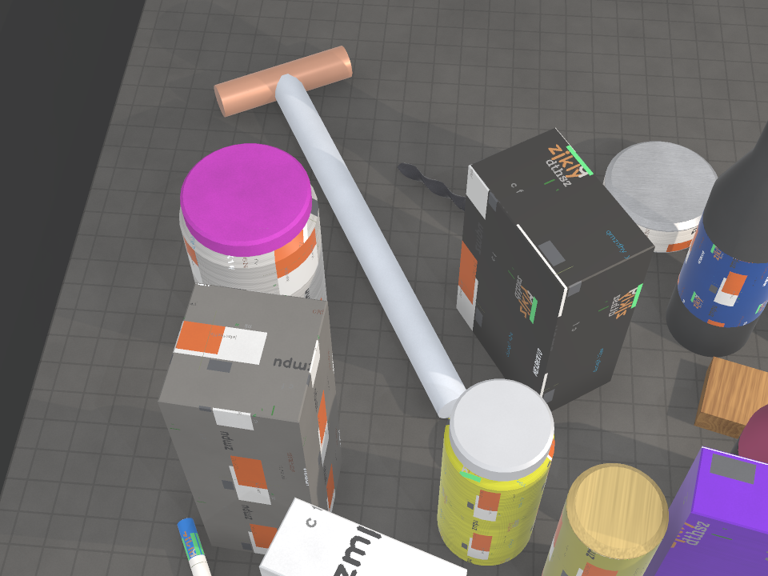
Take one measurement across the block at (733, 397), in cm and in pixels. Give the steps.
Actual size ≈ 4.9 cm
Edges: (723, 433), (743, 364)
Size in the image = √((743 − 723)² + (433 − 364)²) = 72 px
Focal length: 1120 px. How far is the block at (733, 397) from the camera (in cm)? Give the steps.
Depth = focal length × actual size / size in the image = 1120 × 4.9 / 72 = 76.2 cm
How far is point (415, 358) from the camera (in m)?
0.76
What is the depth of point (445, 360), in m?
0.76
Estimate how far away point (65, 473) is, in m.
0.74
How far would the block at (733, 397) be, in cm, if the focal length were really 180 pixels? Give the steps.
Depth = focal length × actual size / size in the image = 180 × 4.9 / 72 = 12.3 cm
